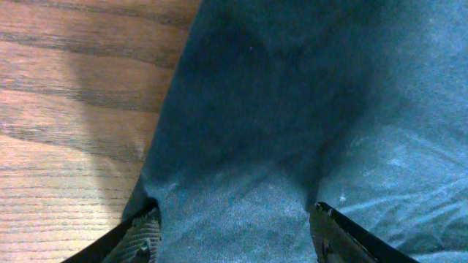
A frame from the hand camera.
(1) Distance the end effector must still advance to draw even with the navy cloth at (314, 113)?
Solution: 1.0 cm along the approach axis.
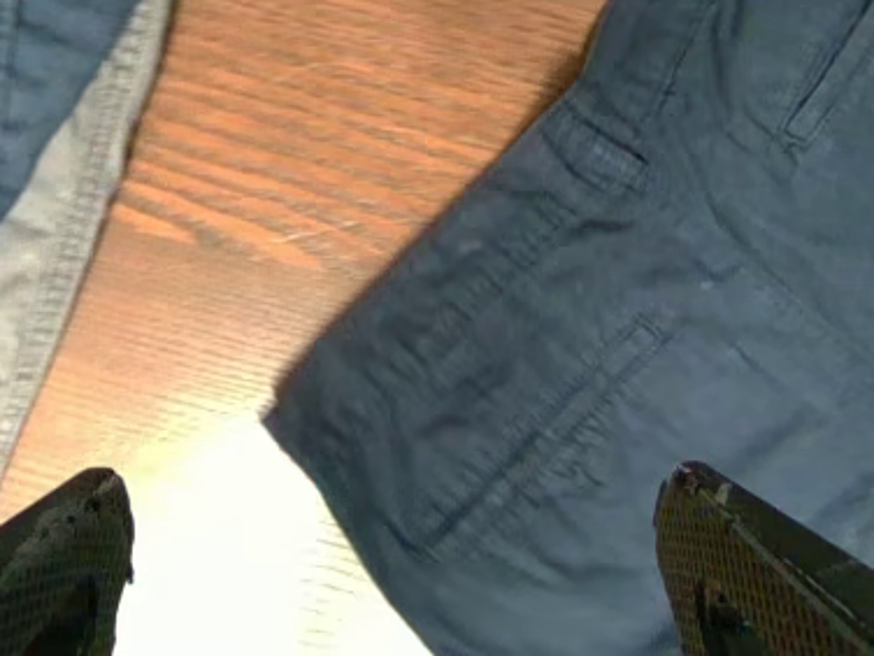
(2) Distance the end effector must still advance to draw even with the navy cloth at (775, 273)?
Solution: 22.5 cm along the approach axis.
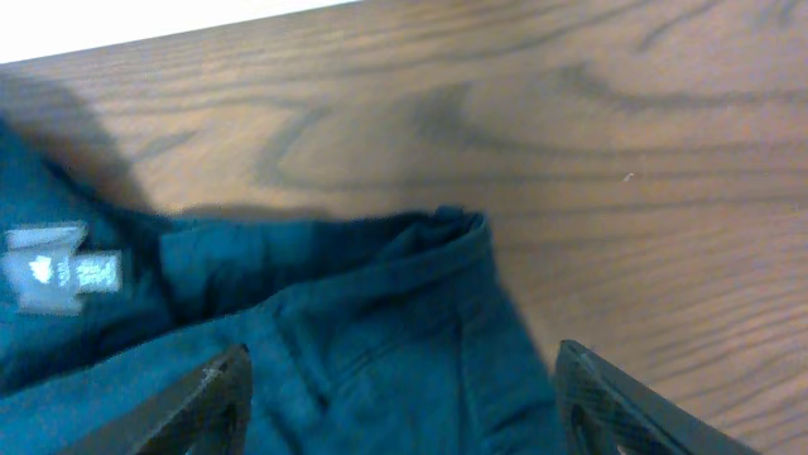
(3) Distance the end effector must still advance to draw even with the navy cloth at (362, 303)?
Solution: 7.8 cm along the approach axis.
